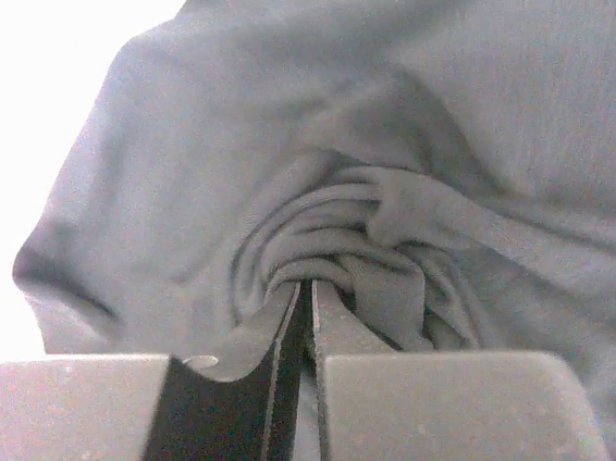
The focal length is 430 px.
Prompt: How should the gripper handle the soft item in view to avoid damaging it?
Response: It should pinch the fabric gently and lift it slowly, so that it does not snag or stretch.

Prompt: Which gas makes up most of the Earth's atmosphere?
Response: Nitrogen

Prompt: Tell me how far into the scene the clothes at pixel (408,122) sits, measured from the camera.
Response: 133 millimetres

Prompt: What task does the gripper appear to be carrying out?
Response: Grasping a piece of fabric

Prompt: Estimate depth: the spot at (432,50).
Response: 122 millimetres

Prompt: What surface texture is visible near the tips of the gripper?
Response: The material there is bunched into curved, overlapping folds and wrinkles.

